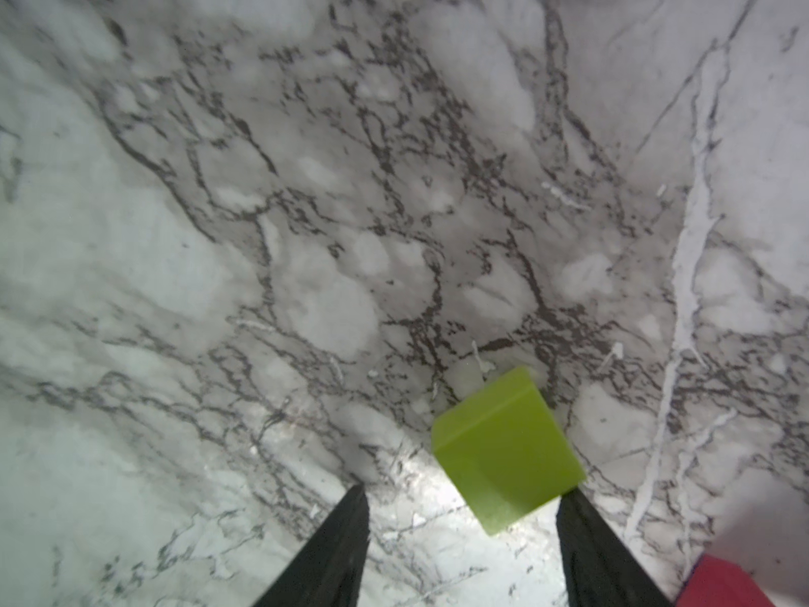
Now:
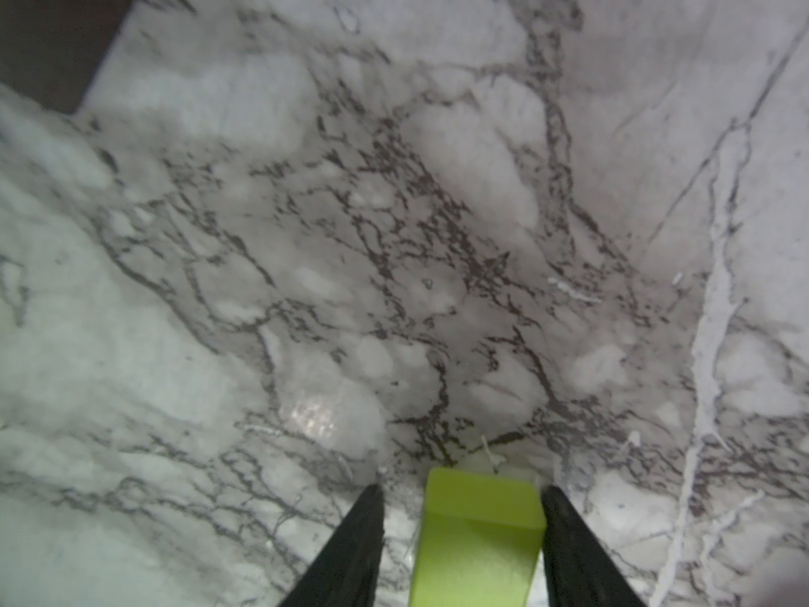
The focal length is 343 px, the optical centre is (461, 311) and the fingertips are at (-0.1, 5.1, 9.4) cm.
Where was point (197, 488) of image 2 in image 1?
[183, 386]
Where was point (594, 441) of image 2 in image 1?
[580, 352]
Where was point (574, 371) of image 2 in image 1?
[563, 279]
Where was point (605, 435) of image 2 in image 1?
[590, 346]
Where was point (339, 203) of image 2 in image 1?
[345, 94]
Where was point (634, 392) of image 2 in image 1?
[618, 303]
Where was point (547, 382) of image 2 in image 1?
[537, 288]
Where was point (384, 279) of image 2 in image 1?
[385, 174]
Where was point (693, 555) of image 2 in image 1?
[670, 474]
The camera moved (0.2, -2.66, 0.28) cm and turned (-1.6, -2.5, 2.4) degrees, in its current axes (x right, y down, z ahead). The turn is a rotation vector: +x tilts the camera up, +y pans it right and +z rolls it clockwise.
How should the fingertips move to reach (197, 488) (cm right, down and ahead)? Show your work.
Same point in image 1: (183, 386)
Lens distortion: small
With the camera's turn undone = (183, 386) rotated by (1.6, 2.5, -2.4) degrees = (212, 385)
Disparity in y = 385 − 488 = -103 px
Pixels from centre = 385 − 311 = 74 px
Depth = (focal length × move down − pixels from centre × move ahead) ÷ disparity = (343 × (-2.66) − 74 × 0.28) ÷ (-103) = (-912.38 − 20.72) ÷ (-103) = -933.1 ÷ (-103) = 9.1 cm
Right of the camera ≈ -7.0 cm
Down from the camera ≈ 4.4 cm
Offset = (right, down, depth) − fingertips = (-7.0, 4.4, 9.1) − (-0.1, 5.1, 9.4) = (-6.9, -0.7, -0.3) cm
Is that point where the fingertips would close? no
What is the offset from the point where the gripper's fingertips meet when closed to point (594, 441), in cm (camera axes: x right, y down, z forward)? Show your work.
Same point in image 1: (580, 352)
Lens distortion: small
With the camera's turn undone = (580, 352) rotated by (1.6, 2.5, -2.4) degrees = (598, 338)
Disparity in y = 338 − 441 = -103 px
Pixels from centre = 338 − 311 = 27 px
Depth = (focal length × move down − pixels from centre × move ahead) ÷ disparity = (343 × (-2.66) − 27 × 0.28) ÷ (-103) = (-912.38 − 7.56) ÷ (-103) = -919.94 ÷ (-103) = 8.9 cm
Right of the camera ≈ 3.5 cm
Down from the camera ≈ 3.2 cm
Offset = (right, down, depth) − fingertips = (3.5, 3.2, 8.9) − (-0.1, 5.1, 9.4) = (3.6, -1.9, -0.5) cm
Is that point where the fingertips would close? no
